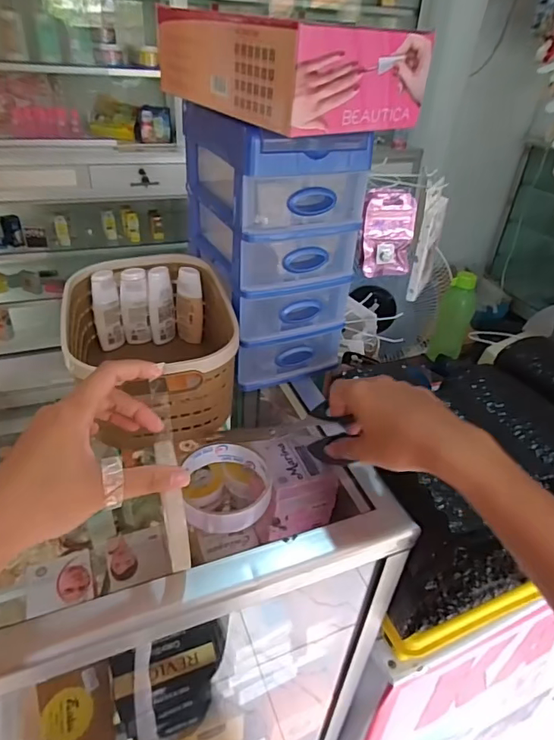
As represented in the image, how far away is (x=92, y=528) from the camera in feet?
1.887

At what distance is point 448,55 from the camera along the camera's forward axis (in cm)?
190.8

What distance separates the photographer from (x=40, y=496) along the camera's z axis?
0.255 metres

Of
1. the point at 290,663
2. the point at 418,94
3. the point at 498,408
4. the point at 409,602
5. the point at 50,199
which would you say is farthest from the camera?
the point at 50,199

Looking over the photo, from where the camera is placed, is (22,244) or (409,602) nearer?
(409,602)

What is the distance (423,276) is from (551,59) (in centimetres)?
59.7

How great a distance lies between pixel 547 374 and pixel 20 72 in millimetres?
1887

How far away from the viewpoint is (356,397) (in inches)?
14.54

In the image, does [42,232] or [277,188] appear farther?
[42,232]

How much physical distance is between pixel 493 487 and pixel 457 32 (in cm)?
216.5

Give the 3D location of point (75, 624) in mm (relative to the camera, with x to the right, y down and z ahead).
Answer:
(-139, 176, 330)

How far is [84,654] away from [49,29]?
5.814 feet

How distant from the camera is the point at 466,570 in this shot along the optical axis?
1.470ft

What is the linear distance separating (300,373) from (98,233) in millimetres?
1406

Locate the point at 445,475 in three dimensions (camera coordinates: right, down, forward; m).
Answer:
(0.110, 0.069, 0.312)

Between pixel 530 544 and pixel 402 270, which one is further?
pixel 402 270

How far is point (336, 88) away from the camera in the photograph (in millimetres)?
343

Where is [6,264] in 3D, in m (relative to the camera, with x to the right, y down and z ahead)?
(-0.948, -0.368, 1.674)

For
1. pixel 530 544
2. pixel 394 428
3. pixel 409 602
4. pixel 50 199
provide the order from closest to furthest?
pixel 530 544 < pixel 394 428 < pixel 409 602 < pixel 50 199

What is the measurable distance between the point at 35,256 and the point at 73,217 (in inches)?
7.71

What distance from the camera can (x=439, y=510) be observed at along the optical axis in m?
0.401

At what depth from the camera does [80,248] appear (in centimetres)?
169.5

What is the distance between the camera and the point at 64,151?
63.68 inches
